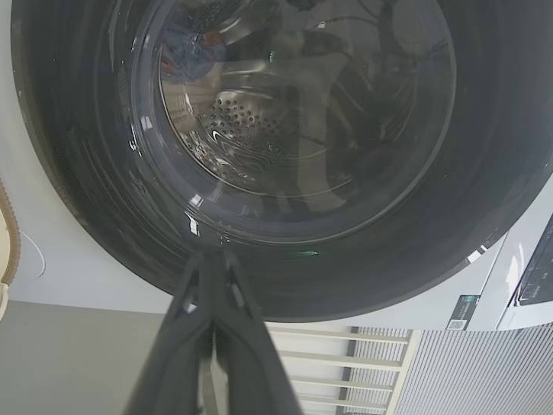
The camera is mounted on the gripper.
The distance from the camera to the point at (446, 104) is 13.1 inches.
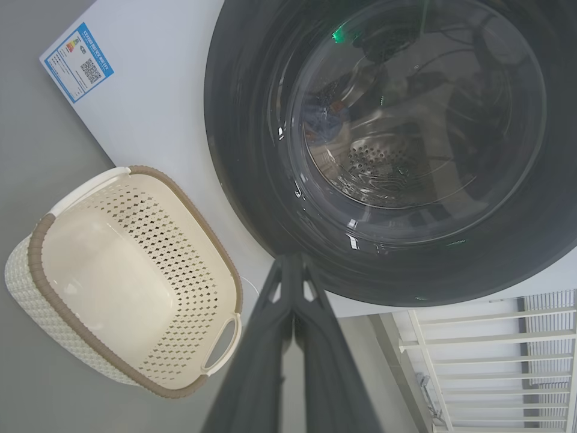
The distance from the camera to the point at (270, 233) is 16.3 inches.
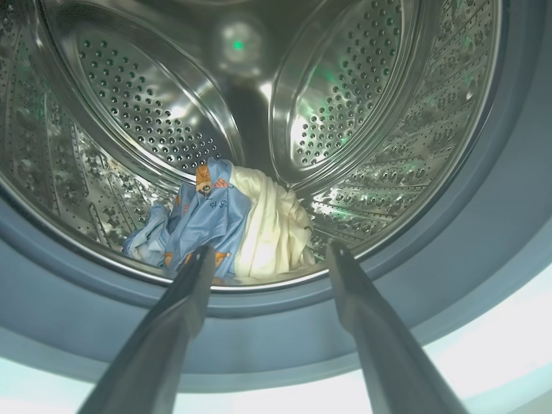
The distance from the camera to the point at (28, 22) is 10.0 inches.
